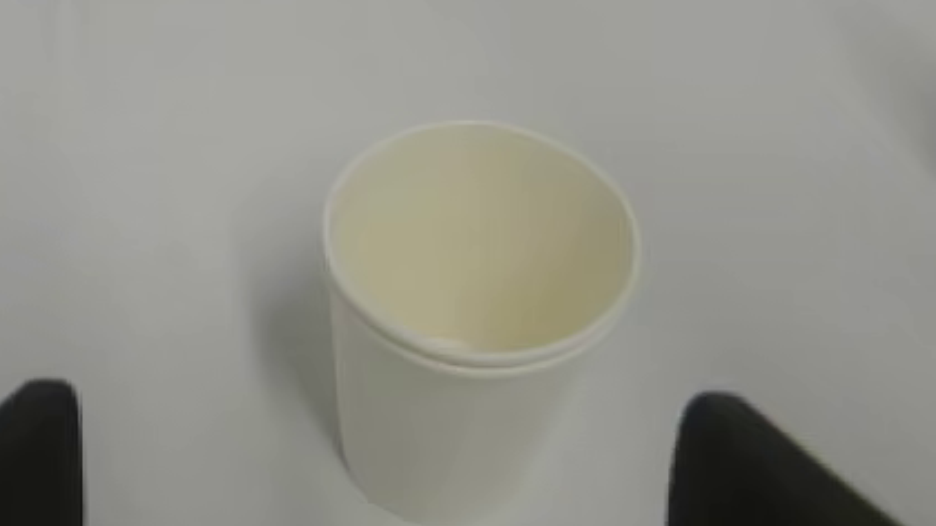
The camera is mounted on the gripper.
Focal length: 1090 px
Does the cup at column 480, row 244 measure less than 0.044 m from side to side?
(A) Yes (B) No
(B)
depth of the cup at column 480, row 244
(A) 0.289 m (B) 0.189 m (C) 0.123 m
(A)
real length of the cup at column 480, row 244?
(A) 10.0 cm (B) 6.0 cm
(A)
